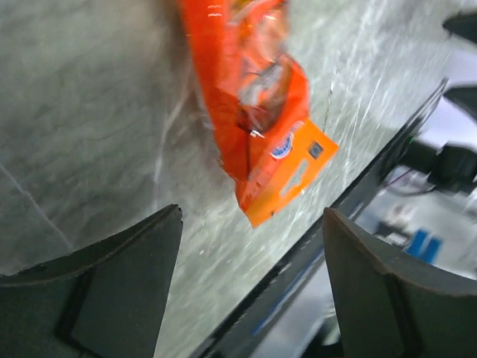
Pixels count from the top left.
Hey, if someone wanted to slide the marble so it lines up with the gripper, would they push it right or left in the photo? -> right
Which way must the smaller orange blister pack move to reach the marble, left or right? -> left
